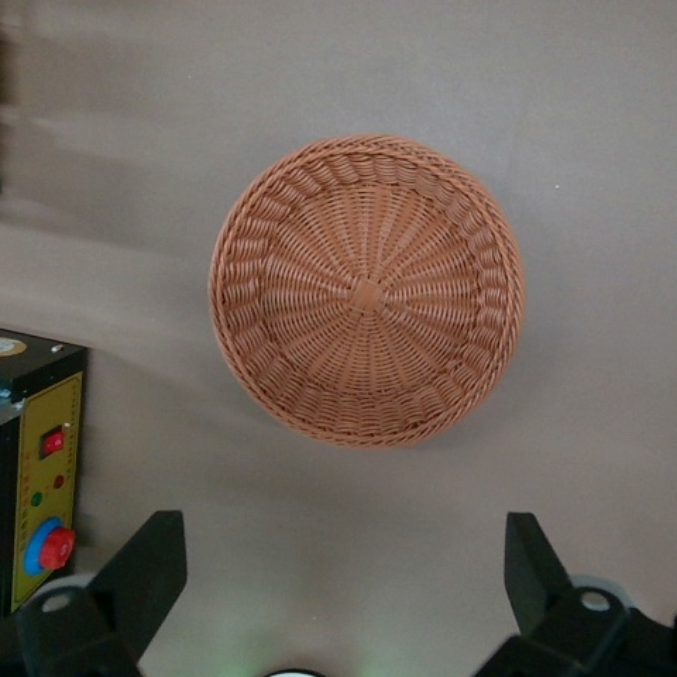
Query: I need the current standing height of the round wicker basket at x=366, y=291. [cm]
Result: It stands 5.8 centimeters high.
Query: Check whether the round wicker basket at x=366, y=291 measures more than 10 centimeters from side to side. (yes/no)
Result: Yes.
